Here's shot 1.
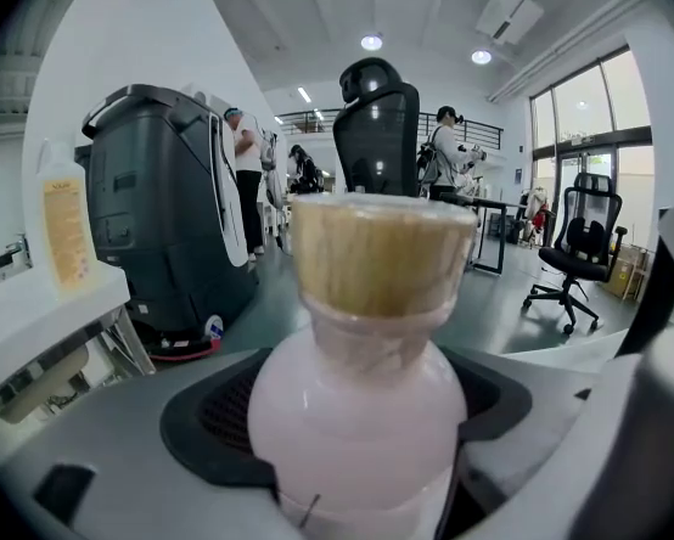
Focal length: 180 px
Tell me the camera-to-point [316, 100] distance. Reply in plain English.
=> About 495.5 cm.
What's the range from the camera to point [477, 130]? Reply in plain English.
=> 381.3 cm from the camera.
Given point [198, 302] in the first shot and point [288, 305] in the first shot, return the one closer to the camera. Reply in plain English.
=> Closer: point [198, 302] in the first shot
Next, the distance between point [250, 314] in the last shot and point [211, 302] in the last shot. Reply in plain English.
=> Just about 26.2 cm.
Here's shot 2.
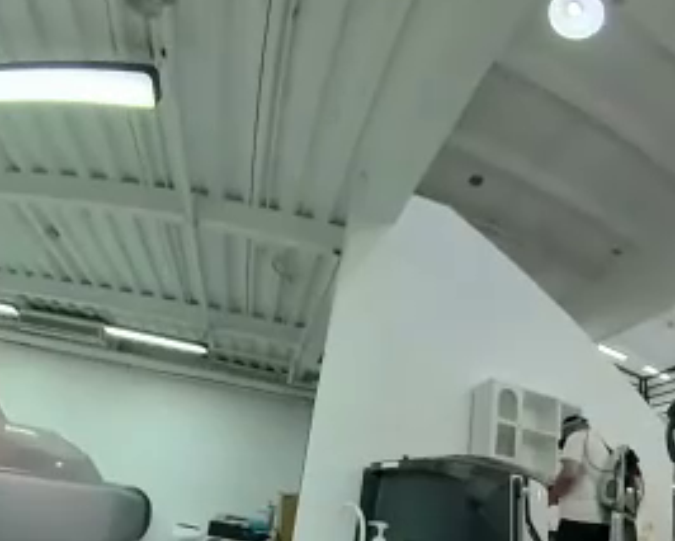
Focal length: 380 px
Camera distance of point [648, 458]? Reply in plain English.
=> Roughly 289.2 cm.
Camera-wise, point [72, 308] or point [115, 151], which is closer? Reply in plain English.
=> The nearer one is point [115, 151].
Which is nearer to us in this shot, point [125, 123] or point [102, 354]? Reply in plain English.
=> The nearer one is point [125, 123].
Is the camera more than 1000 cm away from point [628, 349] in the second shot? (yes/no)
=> no
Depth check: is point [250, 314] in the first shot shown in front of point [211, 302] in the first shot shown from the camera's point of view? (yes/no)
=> no
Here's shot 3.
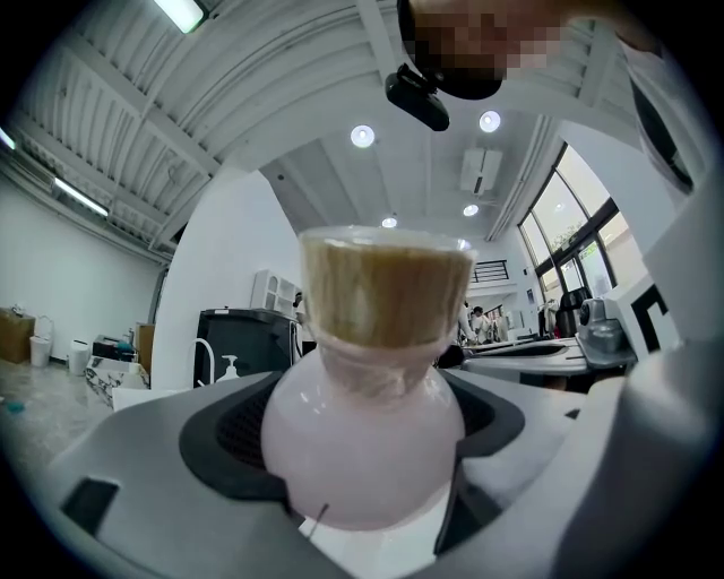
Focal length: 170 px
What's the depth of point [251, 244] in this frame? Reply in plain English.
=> I'd estimate 225.7 cm.
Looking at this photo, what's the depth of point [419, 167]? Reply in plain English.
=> Approximately 460.7 cm.
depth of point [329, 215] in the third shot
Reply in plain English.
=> I'd say 663.6 cm.
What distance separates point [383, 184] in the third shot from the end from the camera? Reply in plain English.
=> Depth: 68.2 cm.
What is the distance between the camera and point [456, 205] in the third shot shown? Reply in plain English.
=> Its depth is about 579.9 cm.
